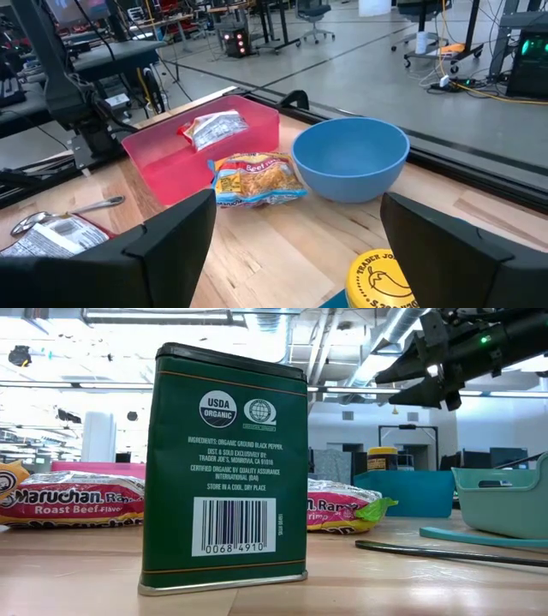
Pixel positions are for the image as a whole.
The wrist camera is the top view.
The bowl near [351, 158]: still ahead of the fingertips after they advance 0.7 m in the direction they face? Answer in JSON.
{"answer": false}
Compute the x-y correction (gripper frame, no approach) needed to point the gripper at the yellow-lidded jar near [386, 278]. Report lengths in meters. A rough figure will do. Answer in JSON. Use signs: + is right and up.
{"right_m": 0.06, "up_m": -0.07}
For alignment with the bowl near [351, 158], would you move the gripper left or right? Answer in JSON.
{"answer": "right"}
Does the TCP fall short of the yellow-lidded jar near [386, 278] after 0.02 m along its heading? Answer in JSON.
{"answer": true}
